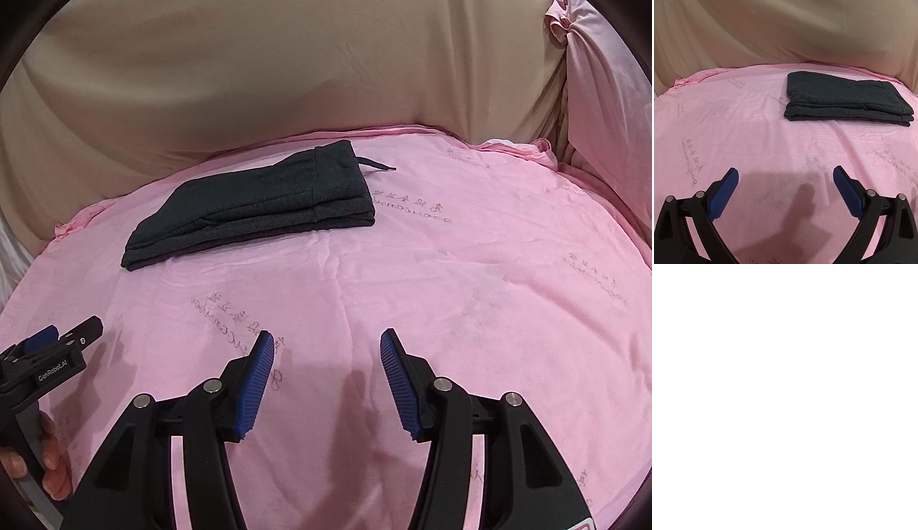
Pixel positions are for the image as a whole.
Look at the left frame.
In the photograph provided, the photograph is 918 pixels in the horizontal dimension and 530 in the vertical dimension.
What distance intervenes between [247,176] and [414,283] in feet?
0.938

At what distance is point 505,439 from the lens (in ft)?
0.159

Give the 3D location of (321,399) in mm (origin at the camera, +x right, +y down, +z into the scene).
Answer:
(-4, 71, 131)

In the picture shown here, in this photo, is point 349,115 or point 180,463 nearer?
point 180,463

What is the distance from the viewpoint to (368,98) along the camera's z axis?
0.352 m

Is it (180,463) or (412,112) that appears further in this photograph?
(412,112)

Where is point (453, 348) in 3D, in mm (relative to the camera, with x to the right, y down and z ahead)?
(79, 48, 141)

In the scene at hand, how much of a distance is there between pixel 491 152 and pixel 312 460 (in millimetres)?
527

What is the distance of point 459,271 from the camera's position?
185 mm

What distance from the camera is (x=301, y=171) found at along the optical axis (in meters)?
0.292

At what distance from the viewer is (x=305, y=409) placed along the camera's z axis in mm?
128

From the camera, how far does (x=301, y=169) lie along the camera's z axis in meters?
0.294

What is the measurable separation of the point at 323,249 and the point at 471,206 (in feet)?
0.591

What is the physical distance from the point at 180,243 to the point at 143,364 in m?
0.137

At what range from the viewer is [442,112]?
1.243 feet

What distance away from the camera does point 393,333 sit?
11.4cm

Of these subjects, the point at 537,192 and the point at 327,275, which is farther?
the point at 537,192

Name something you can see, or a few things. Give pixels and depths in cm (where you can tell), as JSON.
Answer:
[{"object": "pants", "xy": [261, 204], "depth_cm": 23.5}, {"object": "bunched pink cloth", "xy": [595, 82]}, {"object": "pink sheet", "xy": [489, 265], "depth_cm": 18.4}, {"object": "drawstring", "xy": [377, 165], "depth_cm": 32.5}]
